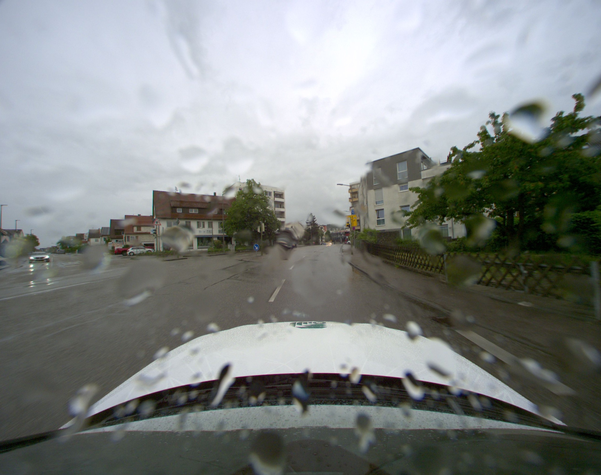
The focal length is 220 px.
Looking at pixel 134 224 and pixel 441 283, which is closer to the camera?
pixel 441 283

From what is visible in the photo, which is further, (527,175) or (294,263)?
(294,263)

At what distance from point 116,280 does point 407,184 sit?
29798 millimetres

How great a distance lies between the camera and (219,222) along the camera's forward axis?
4882 cm

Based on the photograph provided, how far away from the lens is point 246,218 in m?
45.8

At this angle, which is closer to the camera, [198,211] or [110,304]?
[110,304]

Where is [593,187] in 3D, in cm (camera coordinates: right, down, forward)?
(1021, -169, 794)

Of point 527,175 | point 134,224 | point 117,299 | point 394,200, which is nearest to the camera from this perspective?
point 117,299

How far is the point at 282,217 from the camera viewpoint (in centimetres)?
6503

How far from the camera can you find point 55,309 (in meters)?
5.40

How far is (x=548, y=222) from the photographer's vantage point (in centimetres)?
954

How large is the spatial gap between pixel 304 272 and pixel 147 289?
584 centimetres

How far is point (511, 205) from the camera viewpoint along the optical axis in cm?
943

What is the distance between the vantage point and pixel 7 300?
6493 millimetres

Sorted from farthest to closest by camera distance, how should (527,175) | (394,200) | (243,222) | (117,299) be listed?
(243,222) > (394,200) > (527,175) > (117,299)

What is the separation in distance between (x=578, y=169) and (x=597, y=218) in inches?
241

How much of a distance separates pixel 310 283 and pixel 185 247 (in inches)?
1742

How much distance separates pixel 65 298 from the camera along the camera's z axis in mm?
6579

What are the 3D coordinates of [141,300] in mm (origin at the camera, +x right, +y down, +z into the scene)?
(-4305, 1681, 5914)

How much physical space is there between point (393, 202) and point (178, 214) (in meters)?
39.7

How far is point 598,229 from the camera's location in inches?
171

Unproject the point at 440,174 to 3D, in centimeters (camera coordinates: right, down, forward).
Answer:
(613, -274, 1016)

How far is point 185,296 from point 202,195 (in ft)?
166
